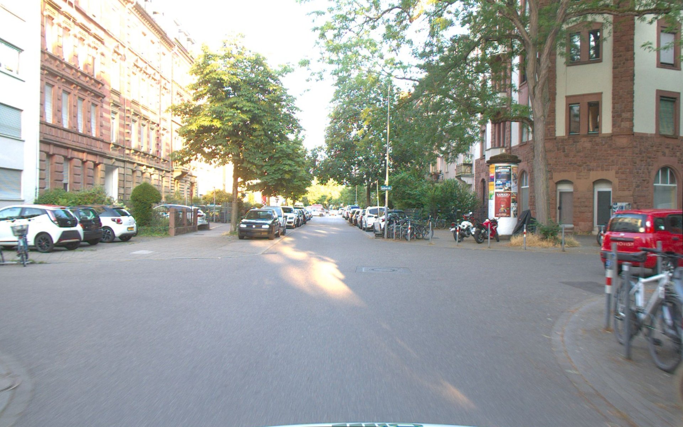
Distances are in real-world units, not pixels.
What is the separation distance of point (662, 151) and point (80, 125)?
33.6 meters

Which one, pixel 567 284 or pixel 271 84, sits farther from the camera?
pixel 271 84

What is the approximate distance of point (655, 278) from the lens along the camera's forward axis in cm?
628

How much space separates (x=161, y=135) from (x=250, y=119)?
2474 centimetres

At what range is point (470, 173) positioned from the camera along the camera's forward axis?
4954cm

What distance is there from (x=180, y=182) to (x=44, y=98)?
27217 millimetres

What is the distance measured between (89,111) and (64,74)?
4.14 m

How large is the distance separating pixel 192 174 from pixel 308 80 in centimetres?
4068

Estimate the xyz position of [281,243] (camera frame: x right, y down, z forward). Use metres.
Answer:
(-2.83, 1.39, 24.81)

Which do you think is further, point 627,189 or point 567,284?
point 627,189

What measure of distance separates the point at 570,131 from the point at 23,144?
28909mm

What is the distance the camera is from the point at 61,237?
18.2 m

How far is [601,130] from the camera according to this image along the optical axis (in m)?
31.8

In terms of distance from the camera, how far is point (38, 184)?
95.1 feet

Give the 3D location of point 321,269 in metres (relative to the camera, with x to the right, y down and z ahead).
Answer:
(-0.59, 1.32, 13.45)

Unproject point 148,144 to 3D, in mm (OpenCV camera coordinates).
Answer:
(-15976, -5013, 46278)

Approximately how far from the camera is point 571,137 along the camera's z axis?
107ft

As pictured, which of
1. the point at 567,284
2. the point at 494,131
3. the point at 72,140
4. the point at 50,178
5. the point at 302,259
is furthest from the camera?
the point at 494,131

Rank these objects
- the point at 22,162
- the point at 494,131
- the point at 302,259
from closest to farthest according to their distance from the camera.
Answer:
1. the point at 302,259
2. the point at 22,162
3. the point at 494,131

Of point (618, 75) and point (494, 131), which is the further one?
point (494, 131)

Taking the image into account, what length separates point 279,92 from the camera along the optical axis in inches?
1158

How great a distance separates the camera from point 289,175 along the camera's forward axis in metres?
46.0

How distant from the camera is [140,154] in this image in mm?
44365
